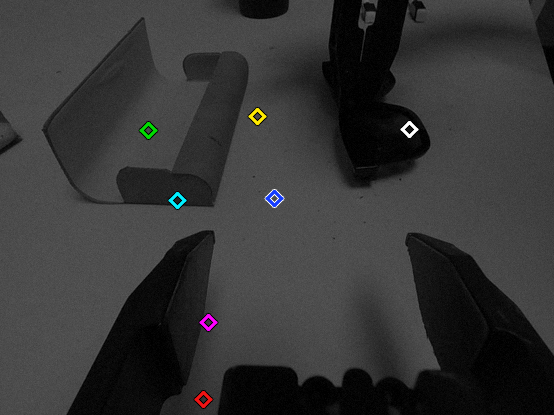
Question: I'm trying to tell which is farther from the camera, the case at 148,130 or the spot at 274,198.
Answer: The case at 148,130.

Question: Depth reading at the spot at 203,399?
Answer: 13.0 centimeters.

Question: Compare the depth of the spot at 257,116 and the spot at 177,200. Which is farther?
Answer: The spot at 257,116.

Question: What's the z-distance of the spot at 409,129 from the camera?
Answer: 21.2 centimeters.

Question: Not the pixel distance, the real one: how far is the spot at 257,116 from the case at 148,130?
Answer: 8.2 centimeters.

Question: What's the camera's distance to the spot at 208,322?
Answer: 15.1 centimeters.

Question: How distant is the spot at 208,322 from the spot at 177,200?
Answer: 7.8 centimeters.

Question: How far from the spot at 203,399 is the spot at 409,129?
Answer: 18.6 centimeters.

